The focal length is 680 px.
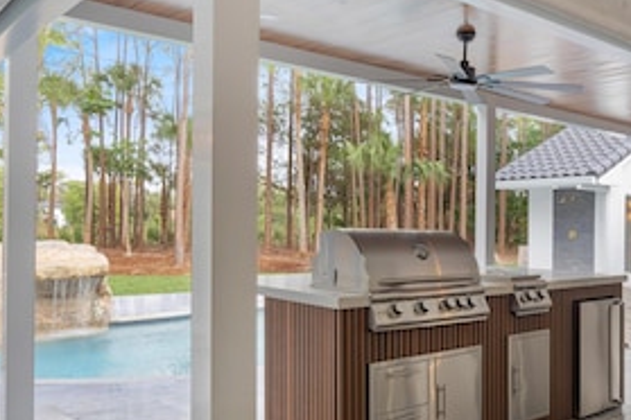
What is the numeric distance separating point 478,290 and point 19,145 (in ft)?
10.1

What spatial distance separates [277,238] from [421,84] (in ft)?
36.4

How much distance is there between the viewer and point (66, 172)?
16278 mm

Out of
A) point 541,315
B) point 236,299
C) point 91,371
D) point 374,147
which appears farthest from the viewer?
point 374,147

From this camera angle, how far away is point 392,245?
372cm

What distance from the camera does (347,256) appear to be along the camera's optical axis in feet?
12.1

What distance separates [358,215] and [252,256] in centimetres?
1369

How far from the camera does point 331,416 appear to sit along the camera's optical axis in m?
3.53

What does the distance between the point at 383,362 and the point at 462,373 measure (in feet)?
1.98

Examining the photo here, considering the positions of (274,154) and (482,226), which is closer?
(482,226)

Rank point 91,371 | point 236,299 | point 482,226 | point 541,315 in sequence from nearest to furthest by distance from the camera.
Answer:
point 236,299
point 541,315
point 482,226
point 91,371

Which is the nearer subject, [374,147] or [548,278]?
[548,278]

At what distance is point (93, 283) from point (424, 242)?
9169mm

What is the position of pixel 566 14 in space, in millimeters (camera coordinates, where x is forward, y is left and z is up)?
(3401, -1315, 1031)

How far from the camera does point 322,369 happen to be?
11.7 ft

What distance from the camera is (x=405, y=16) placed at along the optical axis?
15.2ft

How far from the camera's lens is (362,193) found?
16093 millimetres

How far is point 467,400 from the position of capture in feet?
12.7

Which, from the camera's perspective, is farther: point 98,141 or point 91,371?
point 98,141

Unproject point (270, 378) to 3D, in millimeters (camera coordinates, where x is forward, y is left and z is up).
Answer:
(4044, 228, -974)

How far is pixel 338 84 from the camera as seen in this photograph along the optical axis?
16.3 meters

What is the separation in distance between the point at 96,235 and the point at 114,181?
4.09ft

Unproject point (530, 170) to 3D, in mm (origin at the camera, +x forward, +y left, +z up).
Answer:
(13372, -4409, 817)
